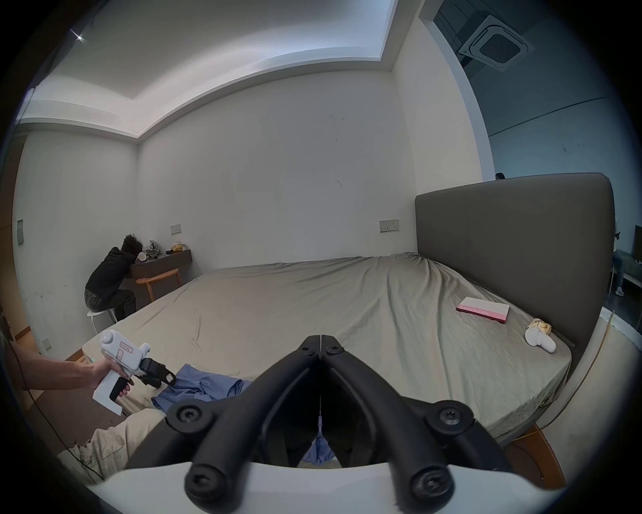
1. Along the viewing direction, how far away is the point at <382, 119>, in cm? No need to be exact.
136
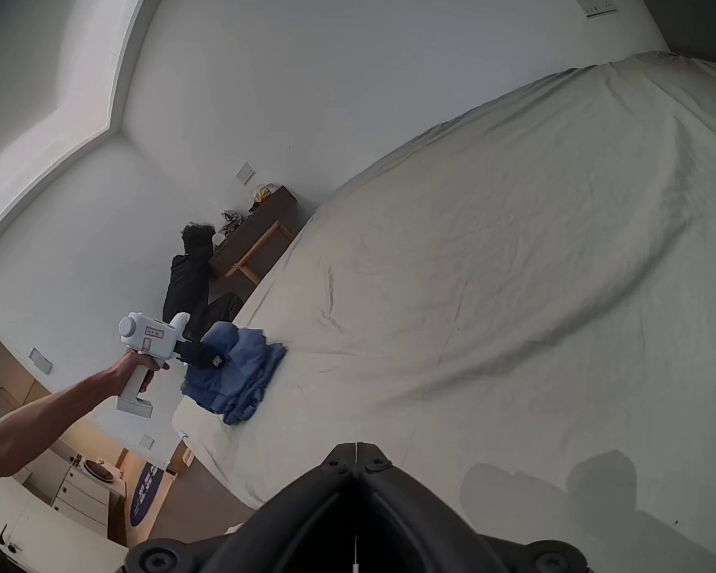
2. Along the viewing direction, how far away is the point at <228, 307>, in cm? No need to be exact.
177
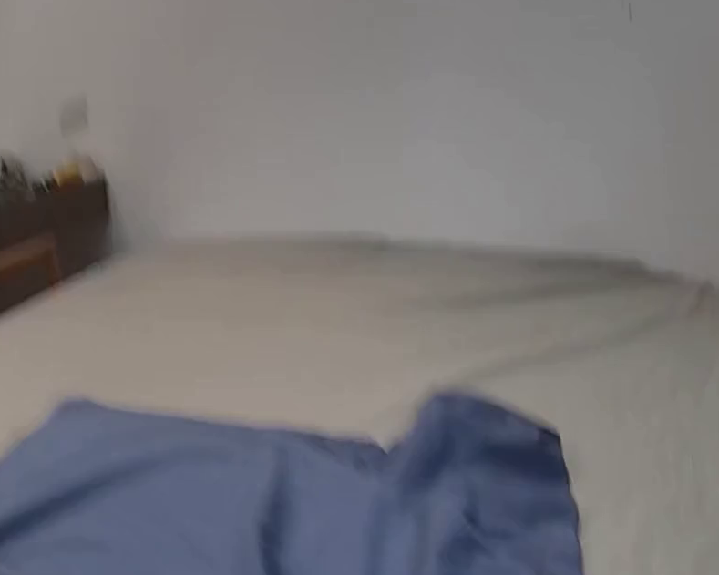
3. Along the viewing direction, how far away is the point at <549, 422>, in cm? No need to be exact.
51
